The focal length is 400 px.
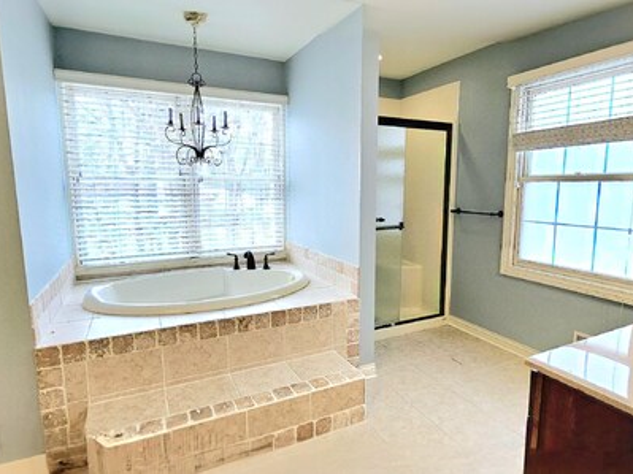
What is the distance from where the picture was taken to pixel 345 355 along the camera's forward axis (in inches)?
95.7

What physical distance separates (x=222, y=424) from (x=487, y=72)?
295 centimetres

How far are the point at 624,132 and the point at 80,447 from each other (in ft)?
10.5

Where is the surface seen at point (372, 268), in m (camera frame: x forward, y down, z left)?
(2.56, 0.21, -0.37)

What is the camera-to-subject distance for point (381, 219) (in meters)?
3.44

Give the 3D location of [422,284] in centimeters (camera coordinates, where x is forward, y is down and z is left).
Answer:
(372, 45, -102)

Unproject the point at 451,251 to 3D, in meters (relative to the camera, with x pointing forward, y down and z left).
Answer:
(3.45, 0.13, -1.20)

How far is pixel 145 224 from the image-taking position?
3042 millimetres

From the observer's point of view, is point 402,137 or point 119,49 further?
point 402,137

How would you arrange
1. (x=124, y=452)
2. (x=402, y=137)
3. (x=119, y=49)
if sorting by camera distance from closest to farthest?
(x=124, y=452) < (x=119, y=49) < (x=402, y=137)

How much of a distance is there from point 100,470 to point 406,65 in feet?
11.3

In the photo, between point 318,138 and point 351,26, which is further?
point 318,138

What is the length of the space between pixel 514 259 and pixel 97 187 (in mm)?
3040

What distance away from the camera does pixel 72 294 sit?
260 cm

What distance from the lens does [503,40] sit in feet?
9.13

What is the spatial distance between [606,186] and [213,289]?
9.06 feet

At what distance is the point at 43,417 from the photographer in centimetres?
178

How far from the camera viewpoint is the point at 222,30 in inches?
104

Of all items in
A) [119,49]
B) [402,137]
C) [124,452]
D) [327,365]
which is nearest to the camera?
[124,452]

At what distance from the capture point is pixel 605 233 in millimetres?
2346

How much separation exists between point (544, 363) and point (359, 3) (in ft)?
6.75

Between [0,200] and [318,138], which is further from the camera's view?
[318,138]

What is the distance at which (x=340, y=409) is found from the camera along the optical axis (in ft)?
6.79
